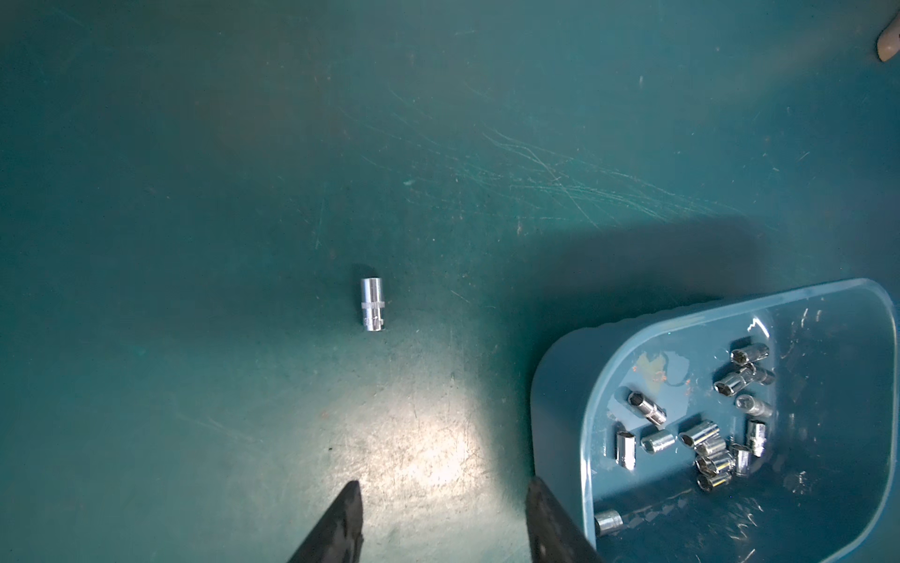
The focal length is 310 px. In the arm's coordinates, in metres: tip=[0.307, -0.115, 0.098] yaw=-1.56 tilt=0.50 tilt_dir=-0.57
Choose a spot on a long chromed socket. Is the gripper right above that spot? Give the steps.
Long chromed socket: pixel (642, 403)
Spot straight below the gripper: (403, 382)
Error right in the picture ≈ 0.163 m
Error up in the picture ≈ -0.028 m
Picture right, in the arm's axes = (cos(yaw), sin(yaw)) = (cos(-1.56), sin(-1.56)) = (0.011, -1.000)
Picture up, in the arm's axes = (-sin(yaw), cos(yaw)) = (1.000, 0.011)
Move = error right × picture right + error up × picture up = 0.163 × (0.011, -1.000) + (-0.028) × (1.000, 0.011) = (-0.026, -0.163) m
Target = tip + move = (0.307, -0.115) + (-0.026, -0.163) = (0.281, -0.278) m
Distance to move = √((-0.026)² + (-0.163)²) = 0.165 m
Lined up (within 0.02 m)? 0.165 ≥ 0.02, so no
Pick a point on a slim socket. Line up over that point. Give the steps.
Slim socket: pixel (704, 430)
Spot straight below the gripper: (403, 382)
Error right in the picture ≈ 0.224 m
Error up in the picture ≈ -0.054 m
Picture right, in the arm's axes = (cos(yaw), sin(yaw)) = (cos(-1.56), sin(-1.56)) = (0.011, -1.000)
Picture up, in the arm's axes = (-sin(yaw), cos(yaw)) = (1.000, 0.011)
Move = error right × picture right + error up × picture up = 0.224 × (0.011, -1.000) + (-0.054) × (1.000, 0.011) = (-0.052, -0.225) m
Target = tip + move = (0.307, -0.115) + (-0.052, -0.225) = (0.255, -0.340) m
Distance to move = √((-0.052)² + (-0.225)²) = 0.231 m
Lined up before moving (within 0.02 m)? 0.231 ≥ 0.02, so no
